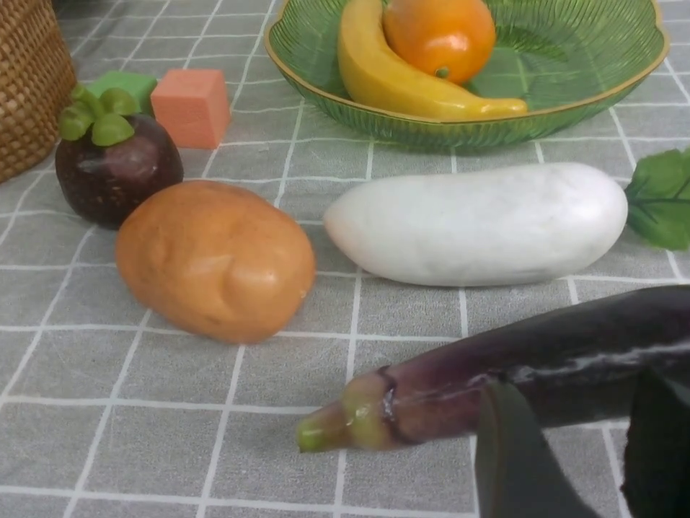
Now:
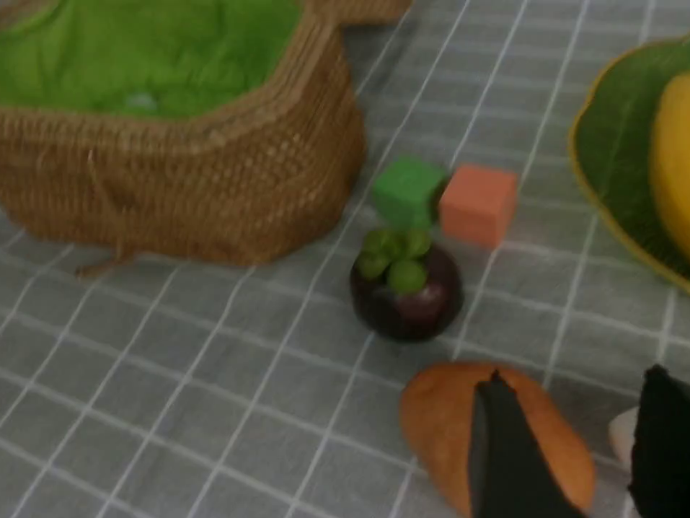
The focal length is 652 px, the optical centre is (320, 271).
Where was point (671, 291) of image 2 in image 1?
[369, 148]
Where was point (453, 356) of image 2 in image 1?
hidden
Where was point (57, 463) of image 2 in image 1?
out of view
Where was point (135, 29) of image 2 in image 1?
out of view
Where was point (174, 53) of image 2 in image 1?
out of view
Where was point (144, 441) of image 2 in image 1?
out of view
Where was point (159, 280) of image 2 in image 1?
out of view
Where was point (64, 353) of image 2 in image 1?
out of view
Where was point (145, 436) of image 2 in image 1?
out of view
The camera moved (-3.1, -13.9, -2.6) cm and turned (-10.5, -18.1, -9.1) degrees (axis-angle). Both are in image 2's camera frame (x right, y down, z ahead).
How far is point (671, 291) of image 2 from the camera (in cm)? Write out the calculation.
Match in image 1: (369, 148)
Lens distortion: small
Without the rotation = (369, 148) rotated by (10.5, 18.1, 9.1) degrees = (631, 30)
Shift in y = 30 - 291 = -261 px
Pixels from centre = 30 - 271 = -241 px
Depth = (focal length * move down - pixels from centre * move ahead) / shift = (652 * (-13.9) - (-241) * (-2.6)) / (-261) = (-9062.8 - 626.6) / (-261) = -9689.4 / (-261) = 37.1 cm
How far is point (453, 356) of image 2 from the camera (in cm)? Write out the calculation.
Match in image 1: hidden, so can't triangulate
Depth by eye: about 37.8 cm
